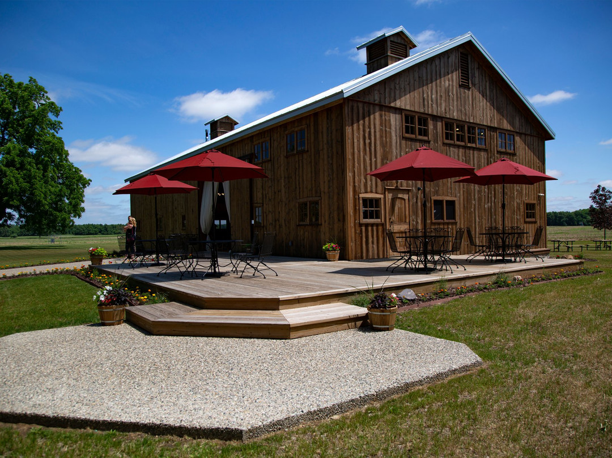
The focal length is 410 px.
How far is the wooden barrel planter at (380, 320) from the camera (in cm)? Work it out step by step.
Endpoints: (367, 314), (396, 314)
Physical size: about 35.2 cm
Size in pixels = 396 - 367 = 29 px
Depth = focal length * physical size / size in pixels = 410 * 35.2 / 29 = 497.7 cm
